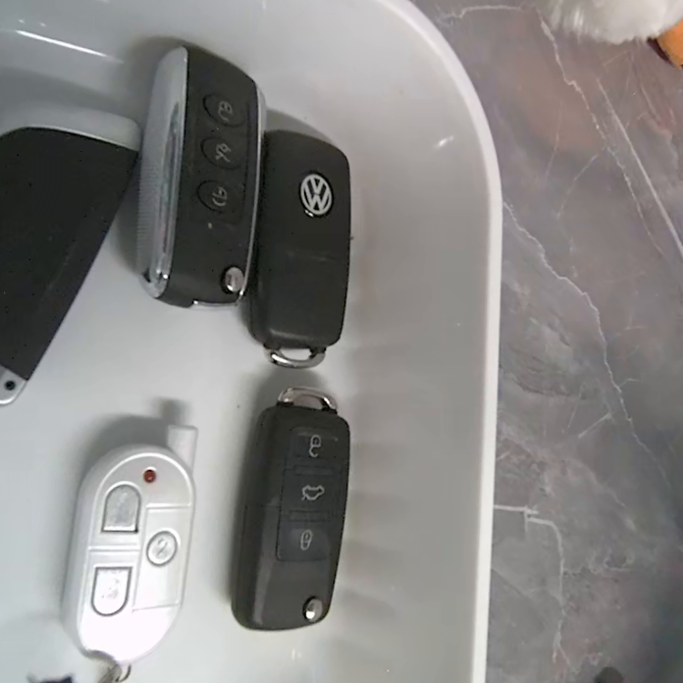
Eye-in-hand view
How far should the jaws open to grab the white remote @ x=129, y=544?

3.0 centimeters or so.

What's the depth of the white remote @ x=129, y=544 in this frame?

17.7 centimeters or so.

